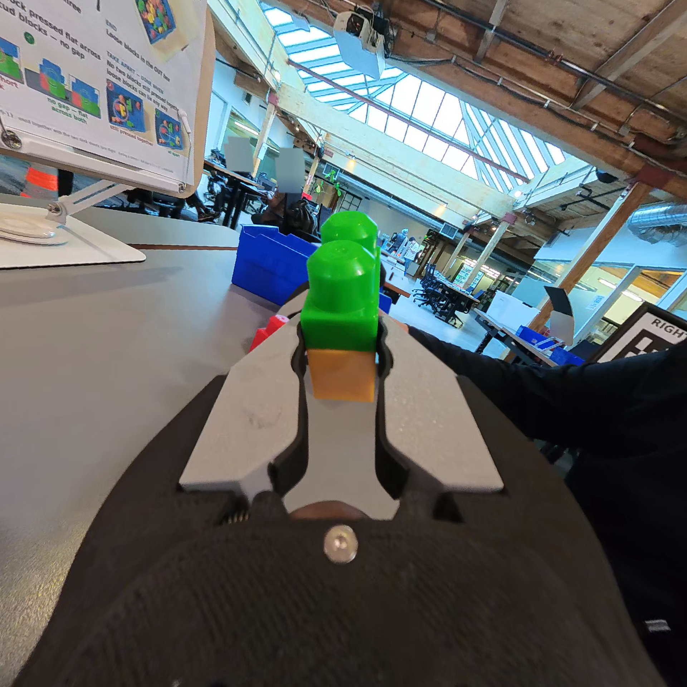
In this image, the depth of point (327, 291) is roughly 108 mm.
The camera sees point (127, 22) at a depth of 281 mm.
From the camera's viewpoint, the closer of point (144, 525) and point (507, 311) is point (144, 525).
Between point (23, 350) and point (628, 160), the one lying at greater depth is point (628, 160).
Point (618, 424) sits 362 mm from the camera.
